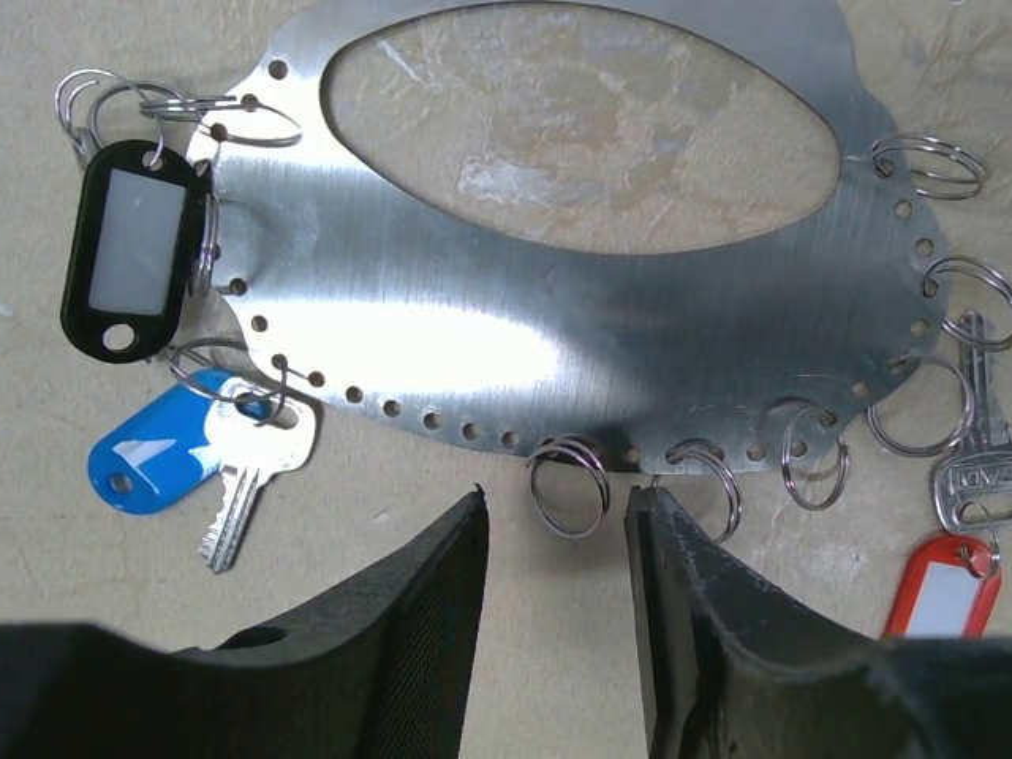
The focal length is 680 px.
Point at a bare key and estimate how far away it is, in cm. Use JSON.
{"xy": [992, 467], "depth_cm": 15.9}
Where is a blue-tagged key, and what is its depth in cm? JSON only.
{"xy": [154, 459], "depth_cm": 16.4}
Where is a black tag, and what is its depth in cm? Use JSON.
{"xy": [139, 212], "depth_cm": 14.4}
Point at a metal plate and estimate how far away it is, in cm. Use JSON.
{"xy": [498, 340], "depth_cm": 16.0}
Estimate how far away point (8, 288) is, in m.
0.163
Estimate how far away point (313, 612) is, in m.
0.080
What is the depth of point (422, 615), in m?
0.085
